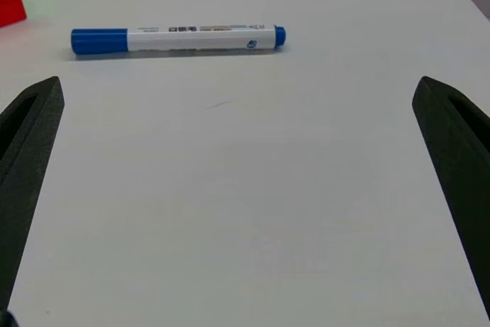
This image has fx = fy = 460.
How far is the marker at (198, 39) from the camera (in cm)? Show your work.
Real size ~ 16.8 cm
Edge pixels: (70, 42), (285, 37)
Size in pixels = sqrt((285 - 70)**2 + (42 - 37)**2) = 215 px
Distance = focal length * real size / size in pixels = 460 * 16.8 / 215 = 35.9 cm
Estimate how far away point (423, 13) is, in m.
0.399
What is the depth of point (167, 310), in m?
0.236
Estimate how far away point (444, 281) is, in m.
0.240
